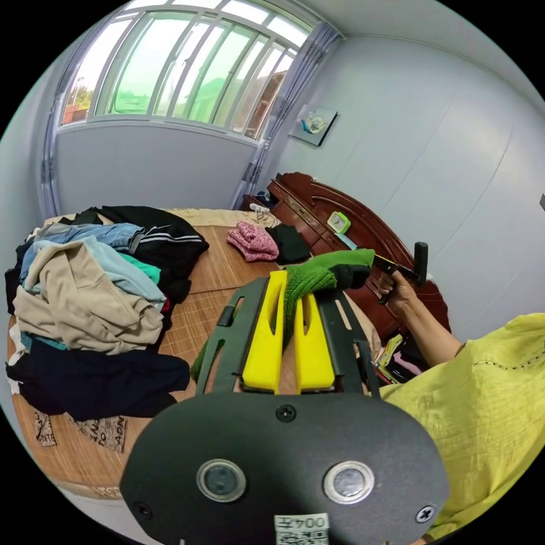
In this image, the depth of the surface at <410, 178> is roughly 37.2 in.
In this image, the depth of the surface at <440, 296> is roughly 33.4 in.
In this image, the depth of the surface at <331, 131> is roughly 54.6 in.
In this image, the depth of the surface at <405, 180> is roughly 38.8 in.
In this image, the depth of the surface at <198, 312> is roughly 29.7 in.
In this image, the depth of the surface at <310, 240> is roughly 60.6 in.
